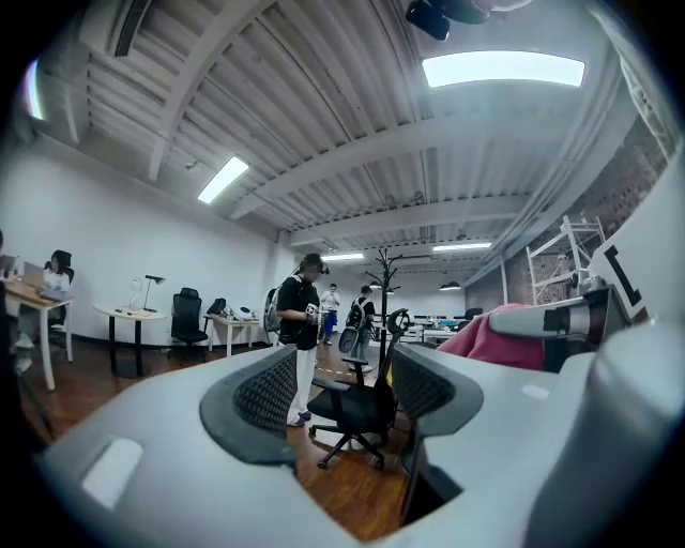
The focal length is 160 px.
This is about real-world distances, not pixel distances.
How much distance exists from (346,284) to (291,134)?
4294 mm

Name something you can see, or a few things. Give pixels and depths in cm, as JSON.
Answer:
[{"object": "distant chair", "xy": [359, 408], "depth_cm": 90.9}]

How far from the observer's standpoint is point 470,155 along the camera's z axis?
148.0cm

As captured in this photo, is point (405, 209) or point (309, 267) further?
point (405, 209)

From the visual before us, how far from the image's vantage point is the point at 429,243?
12.759 feet

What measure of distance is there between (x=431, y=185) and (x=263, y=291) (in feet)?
13.043

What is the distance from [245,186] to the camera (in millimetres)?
2319

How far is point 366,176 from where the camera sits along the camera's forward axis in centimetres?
211.9

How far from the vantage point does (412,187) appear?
2.255 m

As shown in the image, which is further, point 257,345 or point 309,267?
point 257,345

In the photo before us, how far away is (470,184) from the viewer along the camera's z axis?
6.390 ft

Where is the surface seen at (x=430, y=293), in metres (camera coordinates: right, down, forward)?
(2.633, 0.772, 4.498)

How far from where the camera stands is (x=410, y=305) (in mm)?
4645

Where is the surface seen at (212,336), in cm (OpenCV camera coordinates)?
(-242.5, 127.1, 238.7)

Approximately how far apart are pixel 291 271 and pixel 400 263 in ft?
10.538

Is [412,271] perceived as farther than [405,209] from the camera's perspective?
Yes

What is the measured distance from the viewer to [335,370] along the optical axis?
7.868ft

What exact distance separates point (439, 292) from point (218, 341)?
5637 millimetres
